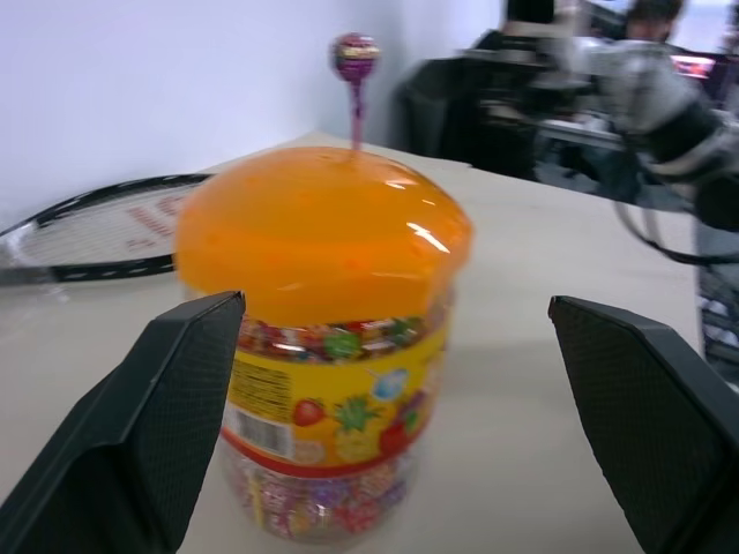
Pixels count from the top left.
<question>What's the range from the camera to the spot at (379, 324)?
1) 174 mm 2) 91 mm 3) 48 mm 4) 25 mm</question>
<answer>1</answer>
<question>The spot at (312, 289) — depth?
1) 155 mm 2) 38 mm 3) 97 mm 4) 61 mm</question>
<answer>1</answer>
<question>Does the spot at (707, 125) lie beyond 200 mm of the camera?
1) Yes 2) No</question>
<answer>1</answer>
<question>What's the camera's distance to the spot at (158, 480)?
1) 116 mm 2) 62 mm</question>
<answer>2</answer>
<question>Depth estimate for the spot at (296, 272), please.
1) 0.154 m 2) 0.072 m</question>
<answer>1</answer>
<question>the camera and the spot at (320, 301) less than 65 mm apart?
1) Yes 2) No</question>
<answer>2</answer>
